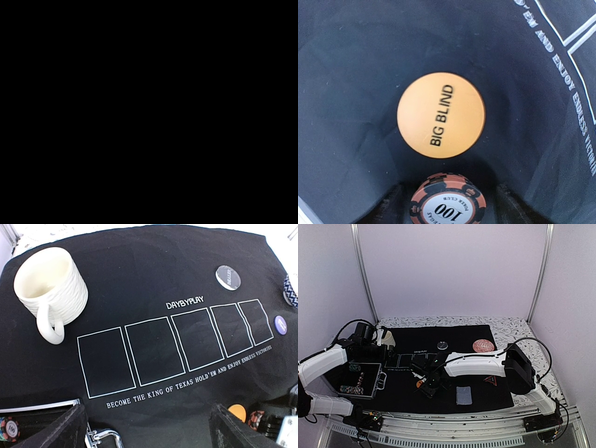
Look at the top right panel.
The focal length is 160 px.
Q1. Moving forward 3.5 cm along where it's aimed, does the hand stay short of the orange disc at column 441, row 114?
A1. No.

